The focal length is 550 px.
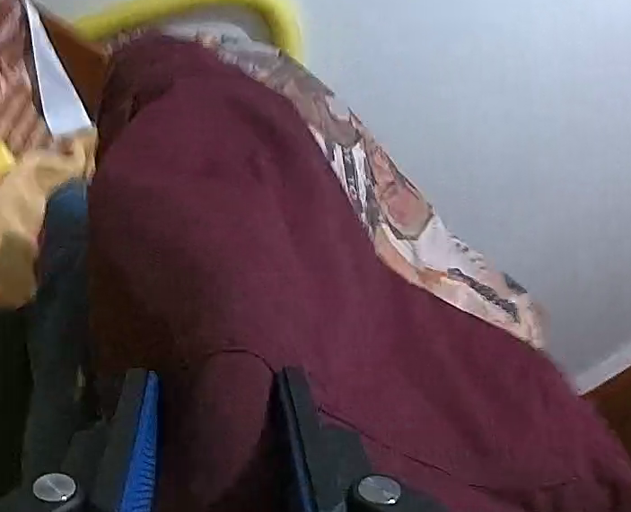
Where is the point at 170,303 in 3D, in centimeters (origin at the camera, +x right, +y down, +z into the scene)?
(-3.1, 1.0, 11.5)

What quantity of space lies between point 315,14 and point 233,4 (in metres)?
0.195

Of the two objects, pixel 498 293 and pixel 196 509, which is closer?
pixel 196 509

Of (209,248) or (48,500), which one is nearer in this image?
(48,500)

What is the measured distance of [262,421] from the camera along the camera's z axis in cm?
10.1

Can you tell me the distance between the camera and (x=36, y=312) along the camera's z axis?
26.0 centimetres

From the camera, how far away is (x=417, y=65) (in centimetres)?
132.4

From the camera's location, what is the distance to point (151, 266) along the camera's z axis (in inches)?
4.71

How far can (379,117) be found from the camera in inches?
55.98

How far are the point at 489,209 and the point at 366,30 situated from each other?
0.691 m

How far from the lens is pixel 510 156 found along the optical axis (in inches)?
59.68

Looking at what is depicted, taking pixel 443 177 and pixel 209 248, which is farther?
pixel 443 177

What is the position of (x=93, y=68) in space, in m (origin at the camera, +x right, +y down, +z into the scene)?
(-0.287, -0.251, 0.657)

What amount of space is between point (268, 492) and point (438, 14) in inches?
52.61

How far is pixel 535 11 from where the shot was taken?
121.7 cm

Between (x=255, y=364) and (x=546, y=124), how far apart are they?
5.070 ft

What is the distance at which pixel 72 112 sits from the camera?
0.662 m
